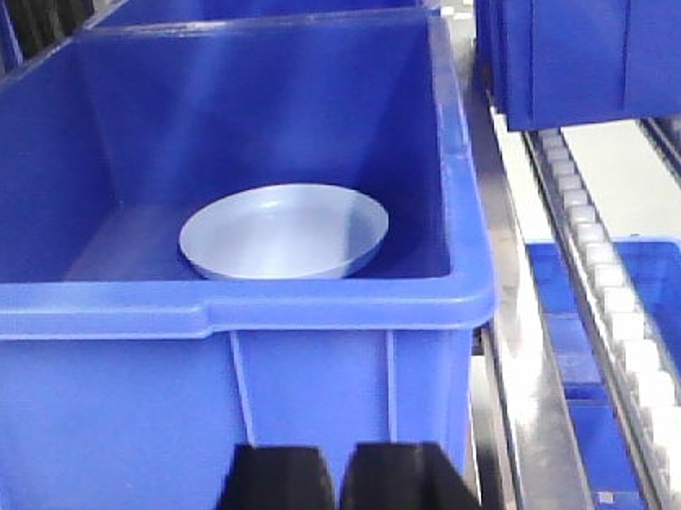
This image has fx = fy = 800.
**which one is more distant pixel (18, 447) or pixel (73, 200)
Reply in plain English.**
It's pixel (73, 200).

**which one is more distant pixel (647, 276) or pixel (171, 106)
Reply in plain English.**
It's pixel (647, 276).

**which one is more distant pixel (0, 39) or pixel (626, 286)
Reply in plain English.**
It's pixel (0, 39).

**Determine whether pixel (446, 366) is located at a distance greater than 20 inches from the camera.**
No

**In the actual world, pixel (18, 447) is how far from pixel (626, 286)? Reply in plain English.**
About 18.4 inches, straight-line.

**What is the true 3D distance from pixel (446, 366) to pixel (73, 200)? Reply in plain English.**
Around 18.2 inches, point to point.

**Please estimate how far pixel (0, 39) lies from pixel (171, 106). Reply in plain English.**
Just about 16.8 inches.

